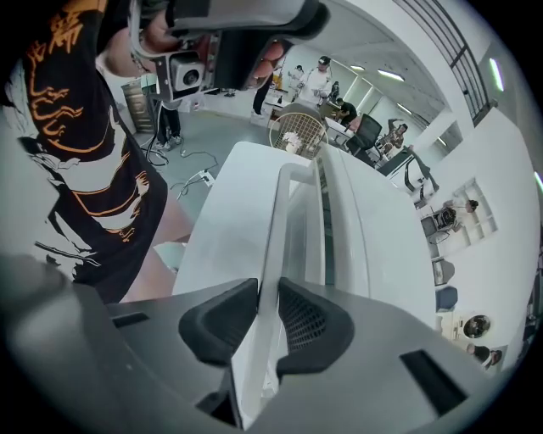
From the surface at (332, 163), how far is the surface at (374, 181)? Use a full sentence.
Going straight from the surface at (332, 163) to the surface at (374, 181) covers 8.8 centimetres.
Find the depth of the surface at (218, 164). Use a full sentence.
The surface at (218, 164) lies at roughly 138.6 centimetres from the camera.
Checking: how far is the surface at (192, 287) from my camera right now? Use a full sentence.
Measured from the camera, the surface at (192, 287) is 26.3 centimetres away.
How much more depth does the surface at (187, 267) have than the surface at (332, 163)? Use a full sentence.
The additional distance from the camera to the surface at (187, 267), beyond the surface at (332, 163), is 12.9 centimetres.
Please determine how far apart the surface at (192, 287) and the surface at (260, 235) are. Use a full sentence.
The surface at (192, 287) and the surface at (260, 235) are 23.2 centimetres apart.
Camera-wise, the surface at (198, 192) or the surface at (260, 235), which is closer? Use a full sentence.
Checking the surface at (198, 192) against the surface at (260, 235), the one with less depth is the surface at (260, 235).
